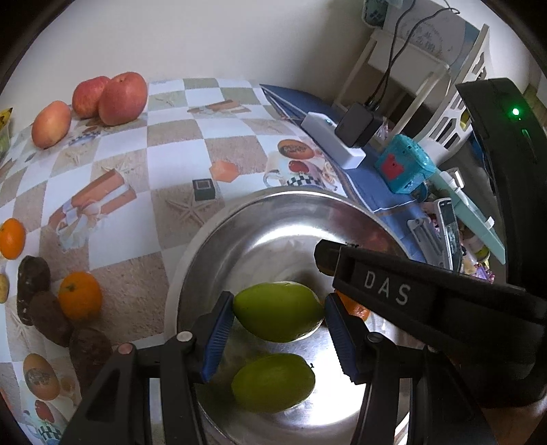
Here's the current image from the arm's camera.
Input: Width across the green mango at pixel (x=283, y=311), please.
Output: 0.05 m
